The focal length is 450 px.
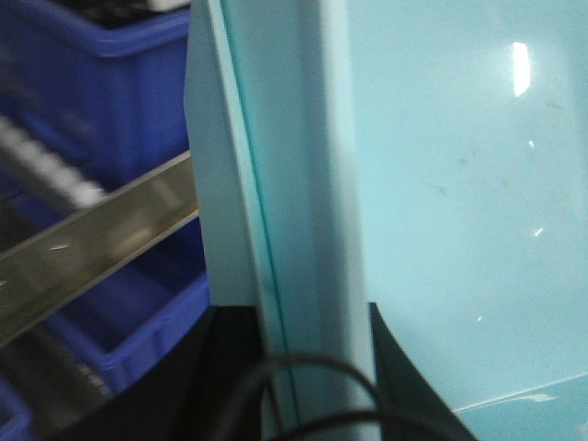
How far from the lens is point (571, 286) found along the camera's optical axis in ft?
0.734

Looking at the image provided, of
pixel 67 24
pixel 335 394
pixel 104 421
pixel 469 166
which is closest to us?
pixel 104 421

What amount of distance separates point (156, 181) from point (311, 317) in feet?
1.331

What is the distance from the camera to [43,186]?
49.5cm

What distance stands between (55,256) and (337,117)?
0.410 meters

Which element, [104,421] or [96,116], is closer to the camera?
[104,421]

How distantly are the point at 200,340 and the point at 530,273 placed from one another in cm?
18.1

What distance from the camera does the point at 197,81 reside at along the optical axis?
0.135 metres

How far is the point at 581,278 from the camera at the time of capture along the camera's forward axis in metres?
0.224

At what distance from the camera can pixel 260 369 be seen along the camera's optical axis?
8.9cm

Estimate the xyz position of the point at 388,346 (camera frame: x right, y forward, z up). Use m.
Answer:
(0.020, 0.086, -0.028)

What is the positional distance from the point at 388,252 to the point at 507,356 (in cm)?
8.8

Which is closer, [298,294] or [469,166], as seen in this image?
[298,294]

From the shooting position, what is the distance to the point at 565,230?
0.221 meters

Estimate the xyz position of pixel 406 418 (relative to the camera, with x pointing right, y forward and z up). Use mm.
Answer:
(19, 69, -33)

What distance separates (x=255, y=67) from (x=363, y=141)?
0.262 ft

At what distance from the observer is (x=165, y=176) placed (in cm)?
47.3

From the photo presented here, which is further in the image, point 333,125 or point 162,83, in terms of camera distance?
point 162,83

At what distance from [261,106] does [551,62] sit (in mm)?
182

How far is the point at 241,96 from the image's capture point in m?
0.100

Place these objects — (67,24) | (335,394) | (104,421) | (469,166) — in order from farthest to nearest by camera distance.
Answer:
(67,24) → (469,166) → (335,394) → (104,421)

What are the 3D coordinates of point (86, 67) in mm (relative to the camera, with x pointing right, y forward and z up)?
(-172, 400, 118)

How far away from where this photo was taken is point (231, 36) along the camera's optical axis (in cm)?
9.9
